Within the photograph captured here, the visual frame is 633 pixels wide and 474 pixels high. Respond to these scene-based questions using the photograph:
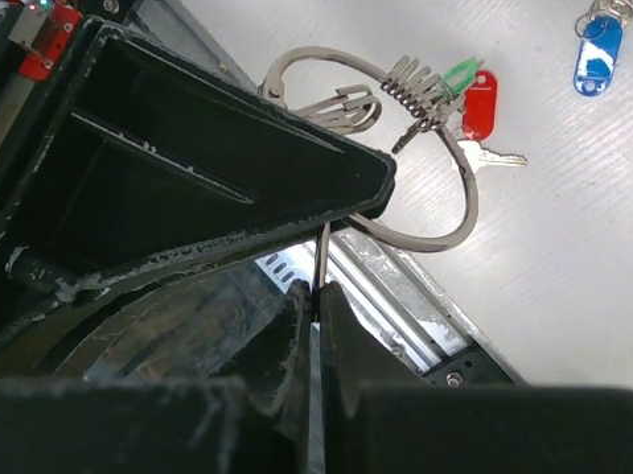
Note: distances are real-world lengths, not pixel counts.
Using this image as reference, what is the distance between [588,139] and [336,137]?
284mm

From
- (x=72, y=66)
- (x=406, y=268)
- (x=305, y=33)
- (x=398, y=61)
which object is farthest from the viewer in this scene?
(x=406, y=268)

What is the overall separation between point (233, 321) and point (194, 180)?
15.49 inches

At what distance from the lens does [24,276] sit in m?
0.123

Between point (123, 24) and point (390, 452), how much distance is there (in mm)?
489

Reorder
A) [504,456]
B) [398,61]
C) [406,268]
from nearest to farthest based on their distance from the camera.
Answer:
[504,456] < [398,61] < [406,268]

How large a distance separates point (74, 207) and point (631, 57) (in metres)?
0.338

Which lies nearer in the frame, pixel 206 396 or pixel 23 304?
pixel 206 396

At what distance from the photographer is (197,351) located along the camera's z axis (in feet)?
1.653

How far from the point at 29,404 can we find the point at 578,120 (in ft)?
1.240

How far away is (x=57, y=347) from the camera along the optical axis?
149mm

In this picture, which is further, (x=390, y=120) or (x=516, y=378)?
(x=516, y=378)

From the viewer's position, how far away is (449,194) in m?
0.398

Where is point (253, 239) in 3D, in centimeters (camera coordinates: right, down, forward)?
(-1.6, 0.1, 12.8)

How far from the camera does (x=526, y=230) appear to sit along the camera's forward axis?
1.263 ft

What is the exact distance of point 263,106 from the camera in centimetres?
13.1

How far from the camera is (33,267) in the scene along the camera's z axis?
0.123m

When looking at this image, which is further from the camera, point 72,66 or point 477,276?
point 477,276

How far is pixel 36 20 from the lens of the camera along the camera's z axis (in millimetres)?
121

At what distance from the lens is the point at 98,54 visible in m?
0.124

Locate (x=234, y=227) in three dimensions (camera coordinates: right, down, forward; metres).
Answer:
(-0.021, -0.002, 0.131)

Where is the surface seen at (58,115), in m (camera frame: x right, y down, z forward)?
(-0.062, -0.029, 0.123)

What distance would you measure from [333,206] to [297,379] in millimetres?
56
